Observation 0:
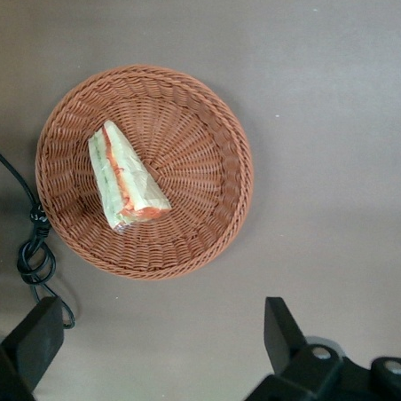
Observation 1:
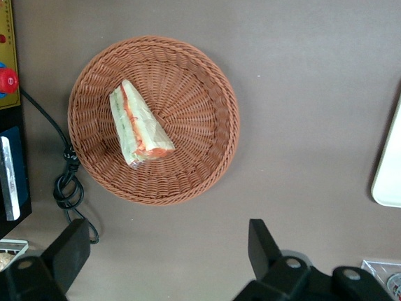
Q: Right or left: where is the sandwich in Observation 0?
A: left
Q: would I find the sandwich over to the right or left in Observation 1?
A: left
